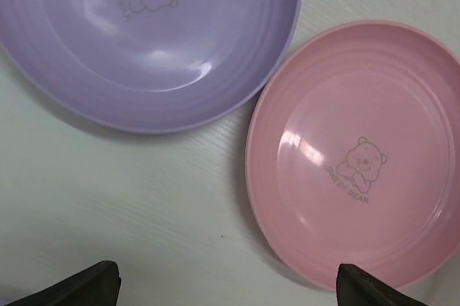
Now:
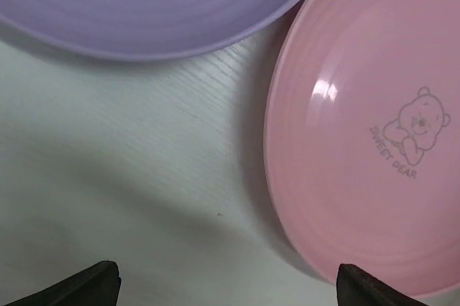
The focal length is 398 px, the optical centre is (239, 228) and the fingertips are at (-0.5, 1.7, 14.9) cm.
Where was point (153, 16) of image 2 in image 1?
[170, 107]
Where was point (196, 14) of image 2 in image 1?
[197, 103]
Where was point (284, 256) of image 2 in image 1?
[275, 267]
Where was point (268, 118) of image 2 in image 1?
[248, 161]
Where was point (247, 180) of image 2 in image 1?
[242, 211]
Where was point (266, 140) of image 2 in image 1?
[249, 178]
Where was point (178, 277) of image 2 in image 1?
[193, 285]
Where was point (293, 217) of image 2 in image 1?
[276, 235]
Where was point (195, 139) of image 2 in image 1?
[201, 183]
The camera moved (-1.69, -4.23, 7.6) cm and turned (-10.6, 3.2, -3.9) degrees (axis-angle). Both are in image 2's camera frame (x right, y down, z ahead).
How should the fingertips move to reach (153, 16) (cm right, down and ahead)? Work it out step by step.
Same point in image 1: (170, 107)
Lens distortion: small
Corrected for the turn = (170, 107) rotated by (10.6, -3.2, 3.9) degrees = (152, 13)
Shift in y = 13 − 16 = -3 px, too small to triangulate
Depth ≈ 16.6 cm
Right of the camera ≈ -3.6 cm
Down from the camera ≈ -9.0 cm
Offset = (right, down, depth) − fingertips = (-3.6, -9.0, 16.6) − (-0.5, 1.7, 14.9) = (-3.1, -10.7, 1.7) cm
If I closed now, would that point be between the fingertips? no
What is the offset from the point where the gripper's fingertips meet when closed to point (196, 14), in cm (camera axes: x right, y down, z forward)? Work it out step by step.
Same point in image 1: (197, 103)
Lens distortion: small
Corrected for the turn = (197, 103) rotated by (10.6, -3.2, 3.9) degrees = (182, 11)
Shift in x = 182 − 196 = -14 px
Pixels from centre = 182 − 239 = -57 px
Depth = (focal length × move right − pixels from centre × move ahead) ÷ shift = (398 × (-1.69) − (-57) × 7.6) ÷ (-14) = (-672.62 − (-433.2)) ÷ (-14) = -239.42 ÷ (-14) = 17.1 cm
Right of the camera = (x − centre x) × depth ÷ focal length = (196 − 239) × 17.1 ÷ 398 = -1.8 cm
Down from the camera = (y − centre y) × depth ÷ focal length = (14 − 228) × 17.1 ÷ 398 = -9.2 cm
Offset = (right, down, depth) − fingertips = (-1.8, -9.2, 17.1) − (-0.5, 1.7, 14.9) = (-1.3, -10.9, 2.2) cm
If I closed now, would that point be between the fingertips? no
